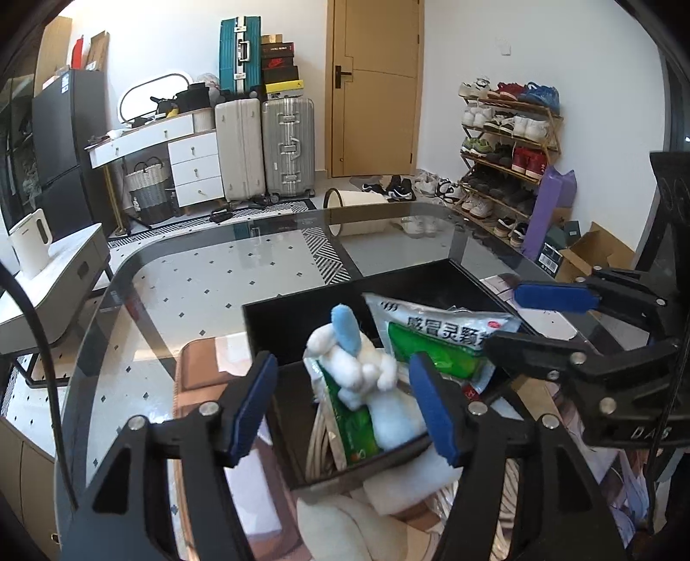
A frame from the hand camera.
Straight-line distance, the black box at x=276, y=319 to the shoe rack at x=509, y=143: 70.0 inches.
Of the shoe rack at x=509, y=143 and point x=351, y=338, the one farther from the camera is the shoe rack at x=509, y=143.
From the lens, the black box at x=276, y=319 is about 7.0 inches away.
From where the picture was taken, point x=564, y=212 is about 40.3 inches away.
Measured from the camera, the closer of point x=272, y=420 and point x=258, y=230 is point x=272, y=420.
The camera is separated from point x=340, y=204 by 45.7 inches.
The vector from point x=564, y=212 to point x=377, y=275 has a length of 58.6 inches.
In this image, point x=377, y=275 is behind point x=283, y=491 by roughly 2.5 inches.
